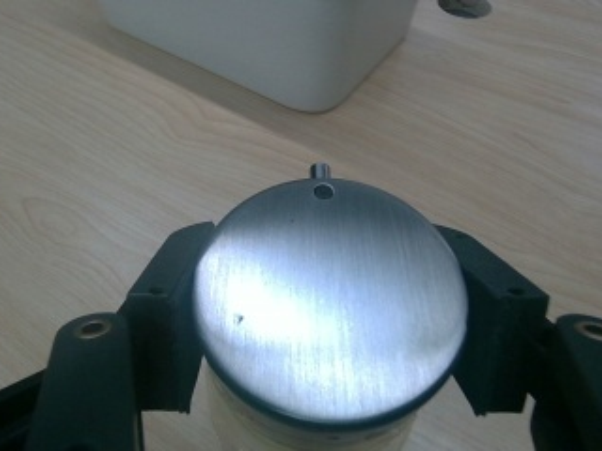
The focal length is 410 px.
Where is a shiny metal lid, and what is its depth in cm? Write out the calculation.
Pixel: (332, 305)
Edges: (208, 249), (453, 360)
Span in the image = √((453 − 208)² + (360 − 249)²) = 269 px
Physical span ≈ 4.2 cm
Depth = focal length × physical span ÷ span in the image = 410 × 4.2 ÷ 269 = 6.4 cm
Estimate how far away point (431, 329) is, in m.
0.060
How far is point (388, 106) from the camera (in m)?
0.299
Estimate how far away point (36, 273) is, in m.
0.218
